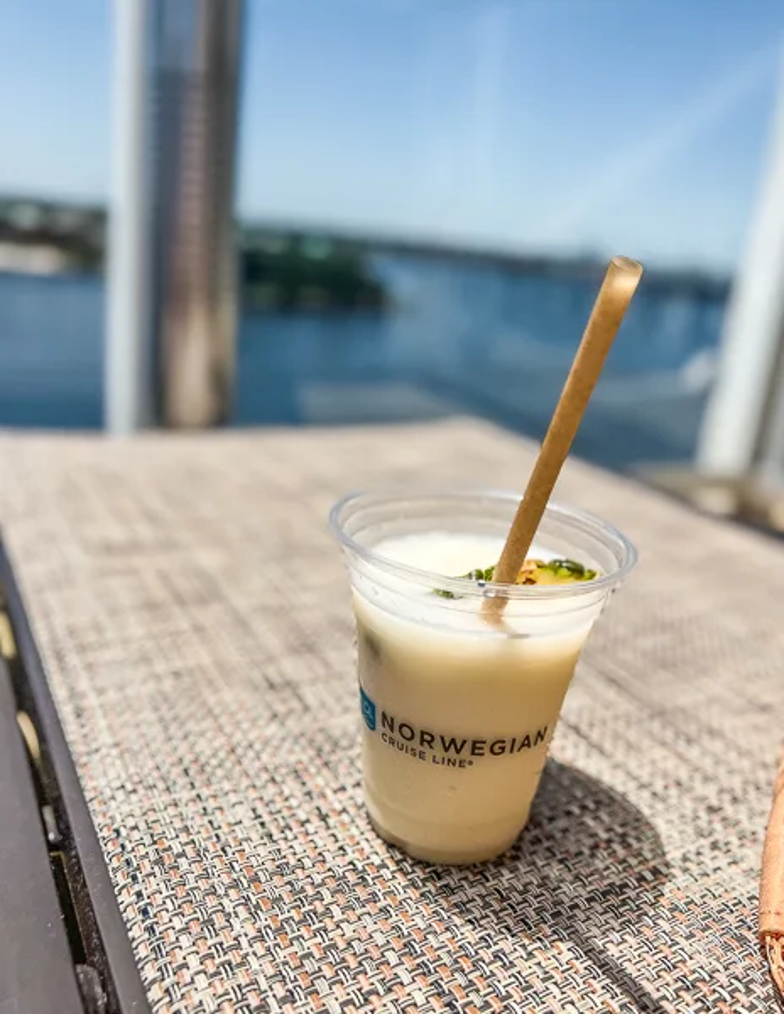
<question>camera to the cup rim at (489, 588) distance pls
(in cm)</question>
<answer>The cup rim at (489, 588) sits about 32.4 centimetres away.</answer>
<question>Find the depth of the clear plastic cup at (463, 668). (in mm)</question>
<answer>Estimated at 336 millimetres.</answer>
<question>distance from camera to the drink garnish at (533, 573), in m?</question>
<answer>I'd say 0.345 metres.</answer>
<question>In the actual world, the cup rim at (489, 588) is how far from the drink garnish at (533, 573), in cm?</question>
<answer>About 2.6 centimetres apart.</answer>
